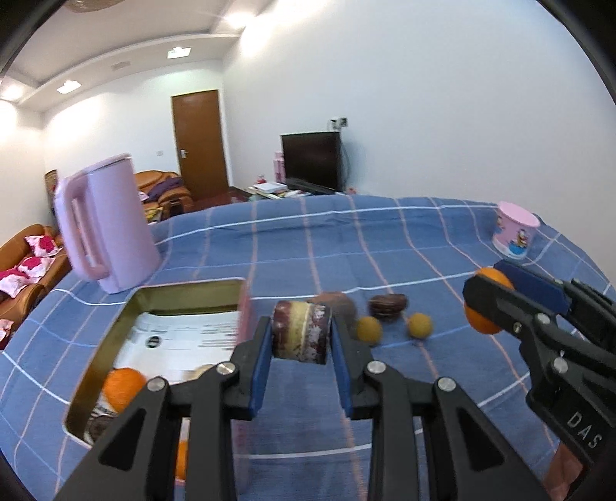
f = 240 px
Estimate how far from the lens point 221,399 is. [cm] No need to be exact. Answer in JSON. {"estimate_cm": 6}
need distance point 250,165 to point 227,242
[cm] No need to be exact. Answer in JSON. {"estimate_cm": 315}
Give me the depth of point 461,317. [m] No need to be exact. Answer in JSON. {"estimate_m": 0.22}
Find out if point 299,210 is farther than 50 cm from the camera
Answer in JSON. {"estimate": false}
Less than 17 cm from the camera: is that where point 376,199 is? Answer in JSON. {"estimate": false}
